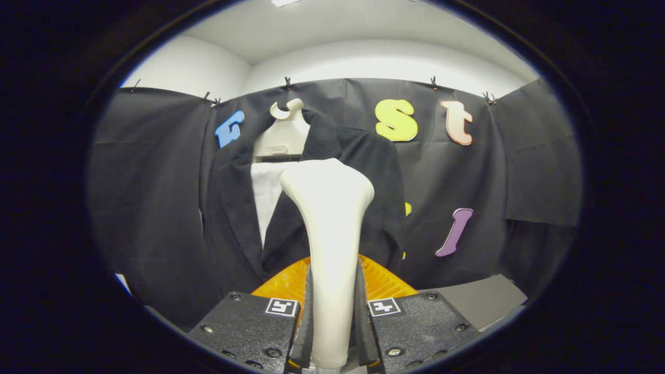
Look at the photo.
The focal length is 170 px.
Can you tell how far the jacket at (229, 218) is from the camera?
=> roughly 25.6 centimeters
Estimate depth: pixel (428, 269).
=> roughly 65.9 centimeters
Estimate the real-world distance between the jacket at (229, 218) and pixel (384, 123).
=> roughly 70.1 centimeters
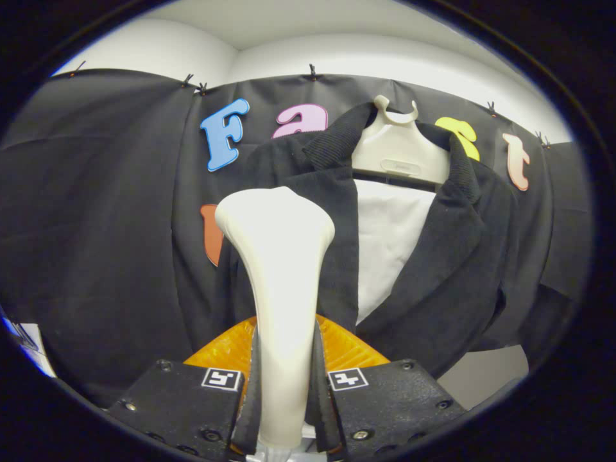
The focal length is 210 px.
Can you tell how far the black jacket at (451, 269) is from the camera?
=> roughly 16.4 centimeters
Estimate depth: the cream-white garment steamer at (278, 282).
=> roughly 11.8 centimeters
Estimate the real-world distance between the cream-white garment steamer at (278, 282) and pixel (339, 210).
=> roughly 12.0 centimeters
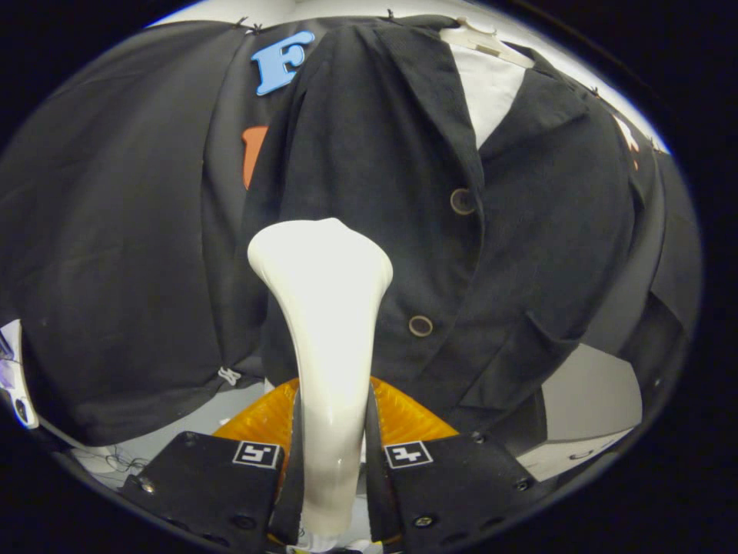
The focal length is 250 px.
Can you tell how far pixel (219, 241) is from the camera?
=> roughly 76.6 centimeters
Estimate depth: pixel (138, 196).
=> roughly 43.2 centimeters
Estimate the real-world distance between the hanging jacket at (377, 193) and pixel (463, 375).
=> roughly 20.7 centimeters
